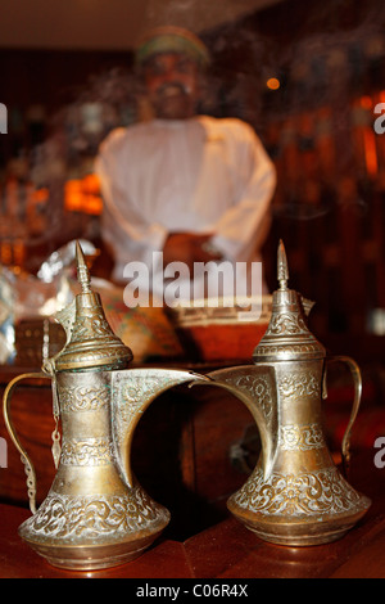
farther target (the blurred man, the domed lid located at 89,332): The blurred man
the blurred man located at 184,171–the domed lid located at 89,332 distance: 7.6 ft
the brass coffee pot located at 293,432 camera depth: 2.7 ft
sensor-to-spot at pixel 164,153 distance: 10.1 ft
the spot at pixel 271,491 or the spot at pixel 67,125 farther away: The spot at pixel 67,125
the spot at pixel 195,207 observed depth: 9.9 ft
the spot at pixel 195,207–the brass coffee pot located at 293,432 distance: 7.3 ft
